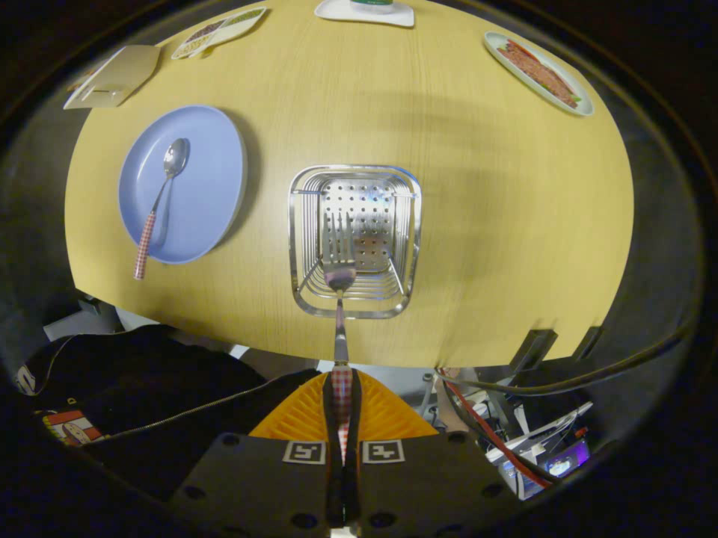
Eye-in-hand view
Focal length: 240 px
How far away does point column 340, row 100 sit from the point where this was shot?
Roughly 18.9 cm.

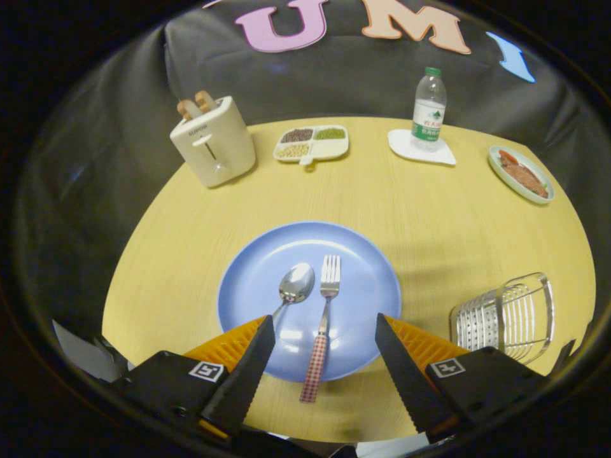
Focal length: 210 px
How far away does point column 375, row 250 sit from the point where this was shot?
Roughly 22.7 cm.

